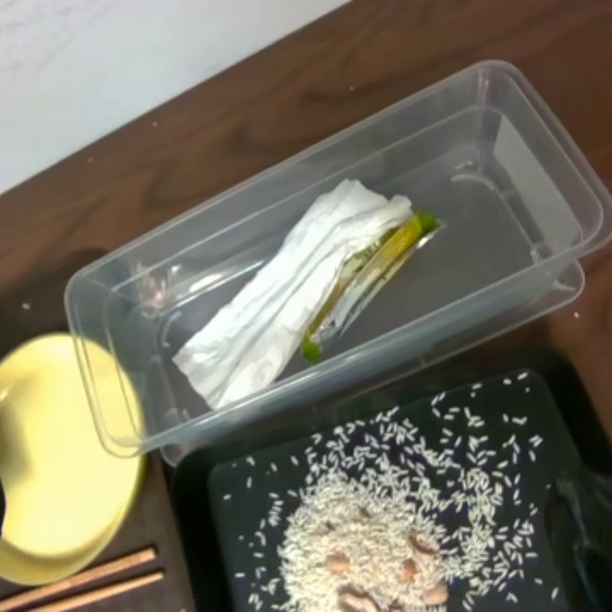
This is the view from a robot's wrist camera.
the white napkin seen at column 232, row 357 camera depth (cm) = 41.0
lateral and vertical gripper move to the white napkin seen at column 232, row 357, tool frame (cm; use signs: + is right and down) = (-2.8, +13.6)
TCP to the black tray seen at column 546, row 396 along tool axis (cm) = 23.0
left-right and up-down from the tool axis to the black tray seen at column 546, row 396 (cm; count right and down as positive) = (+18.1, +13.3)
